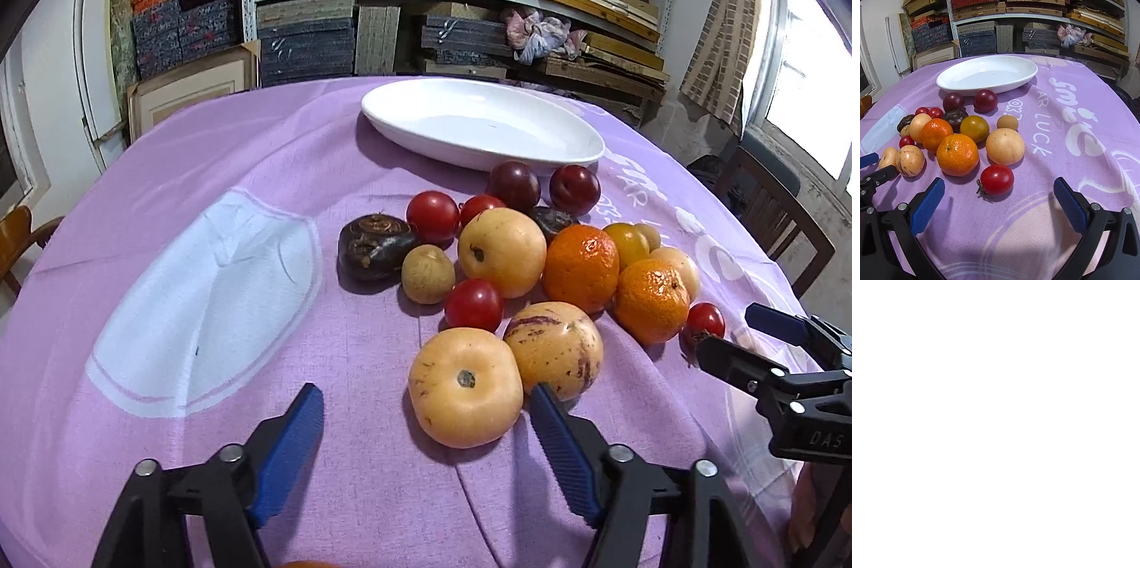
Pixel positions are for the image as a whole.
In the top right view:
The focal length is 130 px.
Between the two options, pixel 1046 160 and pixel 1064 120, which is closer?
pixel 1046 160

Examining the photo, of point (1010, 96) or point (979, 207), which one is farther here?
point (1010, 96)

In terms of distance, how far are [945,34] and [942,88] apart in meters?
1.435

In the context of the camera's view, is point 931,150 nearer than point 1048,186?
No

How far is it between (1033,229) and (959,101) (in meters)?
0.213

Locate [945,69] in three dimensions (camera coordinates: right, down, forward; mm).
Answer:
(-205, -267, 416)

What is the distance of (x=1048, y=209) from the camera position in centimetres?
11.5

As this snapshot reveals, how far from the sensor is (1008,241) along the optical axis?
0.098 m

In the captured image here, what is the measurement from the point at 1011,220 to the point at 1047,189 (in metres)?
0.050

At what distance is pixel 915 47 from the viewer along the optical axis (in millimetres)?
1136

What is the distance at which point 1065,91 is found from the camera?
0.267 m

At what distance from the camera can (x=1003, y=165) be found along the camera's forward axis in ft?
0.422

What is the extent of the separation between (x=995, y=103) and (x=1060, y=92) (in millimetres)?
158

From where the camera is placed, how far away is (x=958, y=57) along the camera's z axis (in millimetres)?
1161

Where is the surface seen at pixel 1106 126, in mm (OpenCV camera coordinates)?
(199, -27, 187)

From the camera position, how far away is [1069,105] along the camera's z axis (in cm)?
23.1

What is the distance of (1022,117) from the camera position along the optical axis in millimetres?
211
